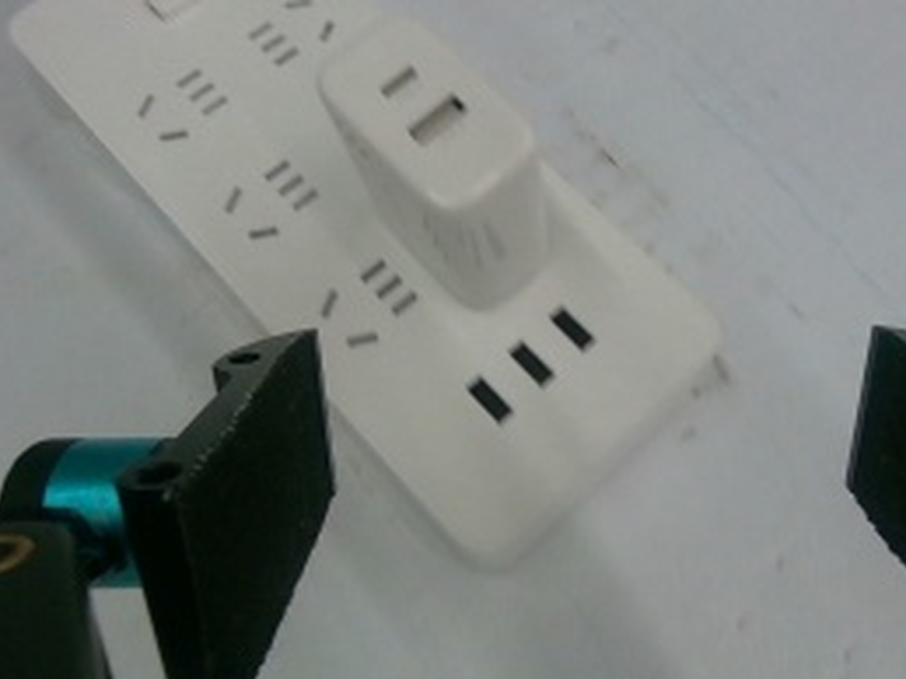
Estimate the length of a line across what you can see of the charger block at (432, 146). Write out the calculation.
Physical span: about 6.5 cm
Opposite edges: (347, 50), (540, 267)
Span in pixels = sqrt((540 - 347)^2 + (267 - 50)^2) = 290 px
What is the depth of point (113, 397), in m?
0.22
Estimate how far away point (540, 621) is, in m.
0.20
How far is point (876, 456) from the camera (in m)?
0.11
